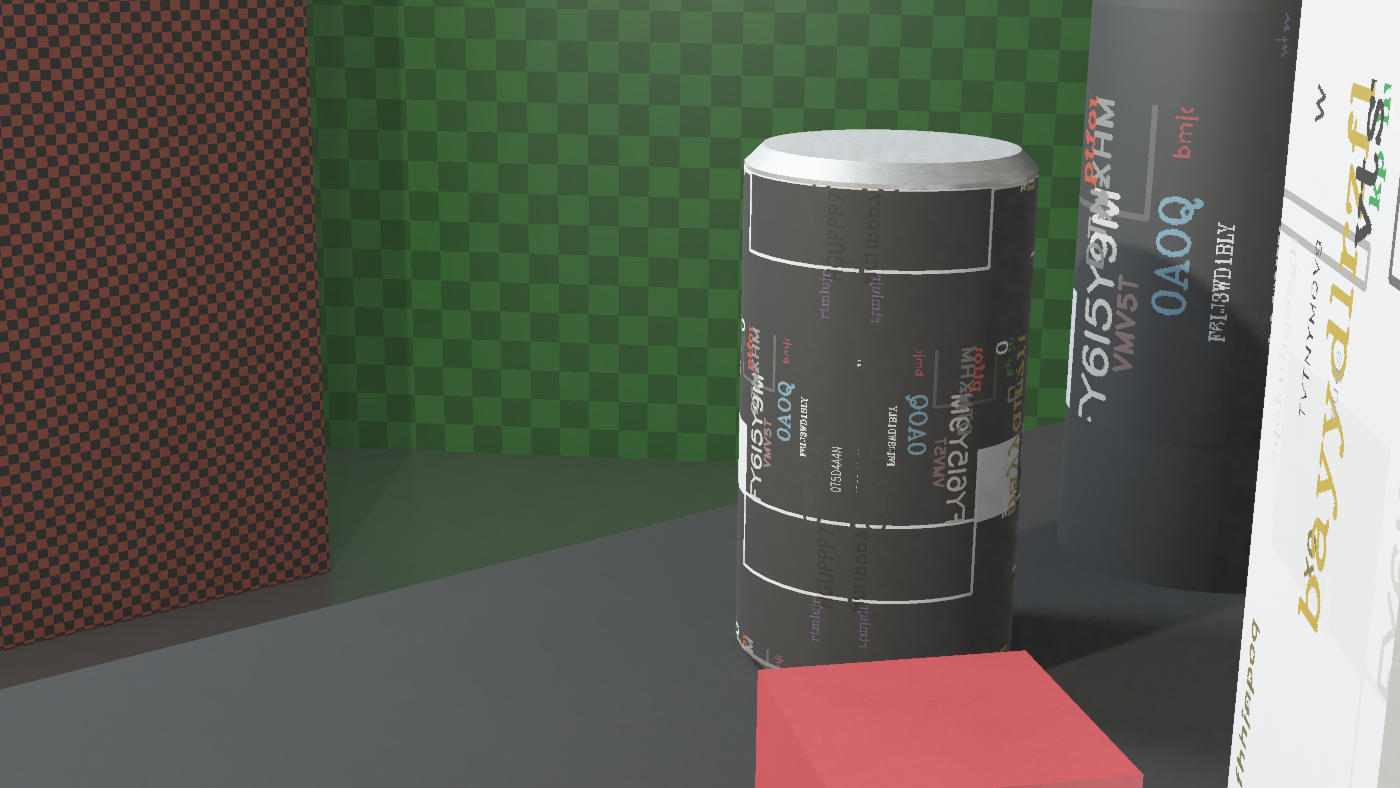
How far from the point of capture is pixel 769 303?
406mm

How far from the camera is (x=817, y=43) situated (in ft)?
11.464

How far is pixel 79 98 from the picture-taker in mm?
2653

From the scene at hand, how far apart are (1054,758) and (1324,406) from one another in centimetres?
7.2

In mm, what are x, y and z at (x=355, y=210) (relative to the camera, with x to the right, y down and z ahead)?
(-684, -364, 3660)

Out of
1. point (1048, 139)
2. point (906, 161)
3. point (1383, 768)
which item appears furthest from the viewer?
point (1048, 139)

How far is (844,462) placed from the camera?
402 millimetres

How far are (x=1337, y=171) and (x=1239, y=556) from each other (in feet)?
0.845

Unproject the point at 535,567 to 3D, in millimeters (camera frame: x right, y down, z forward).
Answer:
(-44, 47, 498)

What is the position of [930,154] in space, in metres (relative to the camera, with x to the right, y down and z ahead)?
(0.050, -0.052, 0.400)

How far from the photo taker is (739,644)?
0.449 m

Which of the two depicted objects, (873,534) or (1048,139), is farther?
(1048,139)

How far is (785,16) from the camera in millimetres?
3487

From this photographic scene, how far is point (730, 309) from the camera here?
11.951 ft

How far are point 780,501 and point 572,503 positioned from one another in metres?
3.062

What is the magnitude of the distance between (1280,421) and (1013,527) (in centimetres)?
15.8

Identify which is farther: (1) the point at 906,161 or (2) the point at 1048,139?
(2) the point at 1048,139

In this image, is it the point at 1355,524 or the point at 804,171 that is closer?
the point at 1355,524

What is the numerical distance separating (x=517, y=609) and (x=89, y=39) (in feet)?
7.858

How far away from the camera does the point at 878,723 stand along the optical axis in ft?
0.966

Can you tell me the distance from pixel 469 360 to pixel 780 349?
3349mm

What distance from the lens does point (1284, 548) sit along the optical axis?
0.264 metres

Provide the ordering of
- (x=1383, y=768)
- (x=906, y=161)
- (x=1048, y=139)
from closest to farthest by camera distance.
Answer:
(x=1383, y=768) < (x=906, y=161) < (x=1048, y=139)
